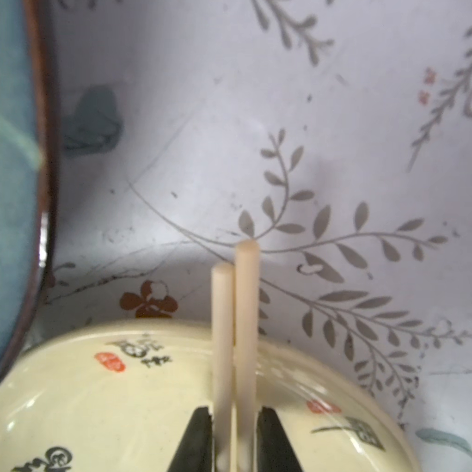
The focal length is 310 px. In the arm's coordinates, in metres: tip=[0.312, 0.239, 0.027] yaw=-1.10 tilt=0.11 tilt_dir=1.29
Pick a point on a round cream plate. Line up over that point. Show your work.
Round cream plate: pixel (76, 433)
Going straight down, the gripper lands at: (236, 428)
Error right in the picture ≈ -0.061 m
Error up in the picture ≈ -0.020 m
Picture right, in the arm's axes = (cos(yaw), sin(yaw)) = (cos(-1.10), sin(-1.10)) = (0.454, -0.891)
Picture up, in the arm's axes = (-sin(yaw), cos(yaw)) = (0.891, 0.454)
Move = error right × picture right + error up × picture up = -0.061 × (0.454, -0.891) + (-0.020) × (0.891, 0.454) = (-0.046, 0.045) m
Goal = tip + move = (0.312, 0.239) + (-0.046, 0.045) = (0.266, 0.284) m
Length of the move = √((-0.046)² + 0.045²) = 0.064 m
Lined up before the move (within 0.02 m)? 0.064 ≥ 0.02, so no
